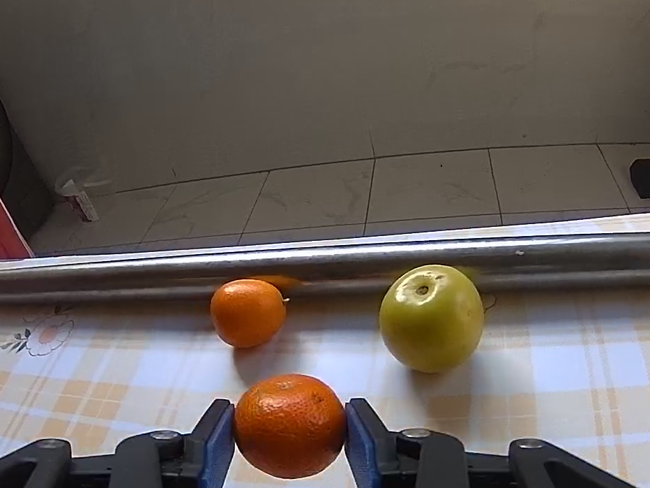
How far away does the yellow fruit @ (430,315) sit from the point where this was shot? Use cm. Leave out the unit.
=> 21.1
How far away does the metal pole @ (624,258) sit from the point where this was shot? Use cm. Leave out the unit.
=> 22.3
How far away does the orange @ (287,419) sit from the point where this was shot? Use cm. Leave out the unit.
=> 12.2
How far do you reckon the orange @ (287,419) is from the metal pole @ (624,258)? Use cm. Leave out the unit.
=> 20.3
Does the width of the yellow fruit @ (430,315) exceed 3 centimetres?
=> Yes
